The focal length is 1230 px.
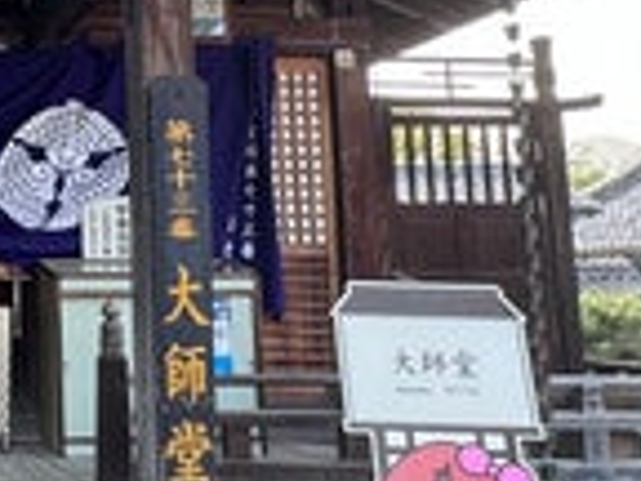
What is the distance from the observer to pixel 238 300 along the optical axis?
8.73 metres

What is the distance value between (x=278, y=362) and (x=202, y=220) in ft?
11.7

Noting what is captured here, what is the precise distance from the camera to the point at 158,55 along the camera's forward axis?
5544 millimetres

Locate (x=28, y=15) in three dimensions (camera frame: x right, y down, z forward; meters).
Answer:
(-1.90, -1.50, 8.25)

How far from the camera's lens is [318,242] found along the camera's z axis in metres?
9.09

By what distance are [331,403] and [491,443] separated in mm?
3191

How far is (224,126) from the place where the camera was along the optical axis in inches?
335

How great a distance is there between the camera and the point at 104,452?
6298 mm

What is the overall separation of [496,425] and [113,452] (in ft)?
5.69

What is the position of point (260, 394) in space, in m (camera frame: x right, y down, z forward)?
(-0.44, 1.00, 8.60)

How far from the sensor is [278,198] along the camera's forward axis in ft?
29.4

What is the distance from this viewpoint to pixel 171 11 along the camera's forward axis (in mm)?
5572

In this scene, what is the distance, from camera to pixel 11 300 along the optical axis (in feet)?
29.2

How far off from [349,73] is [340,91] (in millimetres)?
156

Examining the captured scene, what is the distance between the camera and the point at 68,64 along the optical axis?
8069 millimetres

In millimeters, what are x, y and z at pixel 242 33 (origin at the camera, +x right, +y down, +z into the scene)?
(-536, -1429, 8917)
